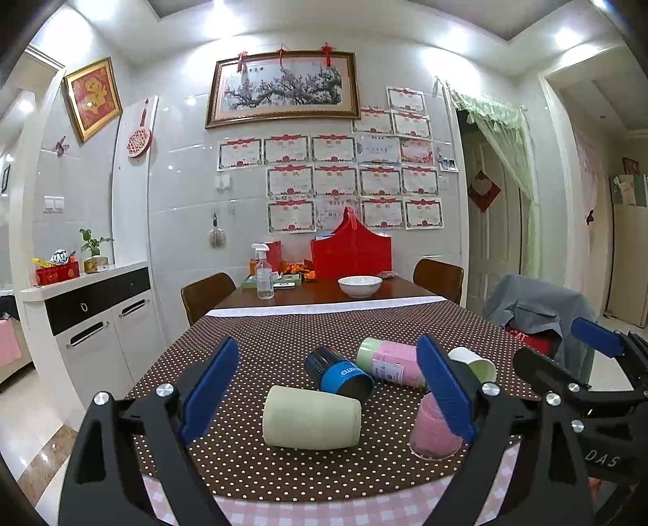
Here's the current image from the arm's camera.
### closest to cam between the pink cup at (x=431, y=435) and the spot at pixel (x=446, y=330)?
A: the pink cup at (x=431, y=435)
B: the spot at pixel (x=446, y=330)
A

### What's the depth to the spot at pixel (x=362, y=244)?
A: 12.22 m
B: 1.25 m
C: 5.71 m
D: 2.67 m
B

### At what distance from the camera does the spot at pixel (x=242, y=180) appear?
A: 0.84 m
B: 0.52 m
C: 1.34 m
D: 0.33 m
C

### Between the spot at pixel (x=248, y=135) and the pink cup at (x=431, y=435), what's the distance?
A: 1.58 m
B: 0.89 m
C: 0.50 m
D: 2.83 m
A

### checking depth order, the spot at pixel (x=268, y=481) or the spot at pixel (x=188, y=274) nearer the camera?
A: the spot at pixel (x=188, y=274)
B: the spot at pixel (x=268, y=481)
B

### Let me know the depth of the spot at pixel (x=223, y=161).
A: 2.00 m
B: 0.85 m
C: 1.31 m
C

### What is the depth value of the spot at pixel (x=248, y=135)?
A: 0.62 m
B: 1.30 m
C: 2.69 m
B

